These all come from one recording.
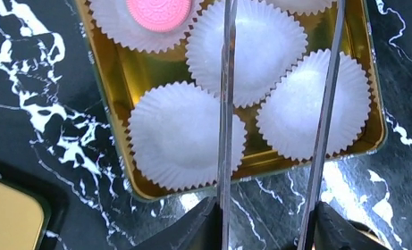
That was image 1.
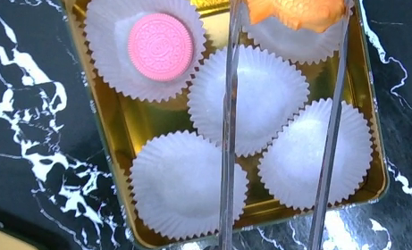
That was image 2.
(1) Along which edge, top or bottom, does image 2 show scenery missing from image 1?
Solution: top
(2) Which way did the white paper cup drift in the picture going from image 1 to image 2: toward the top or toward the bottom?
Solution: toward the bottom
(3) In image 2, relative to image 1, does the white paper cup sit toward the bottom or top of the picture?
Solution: bottom
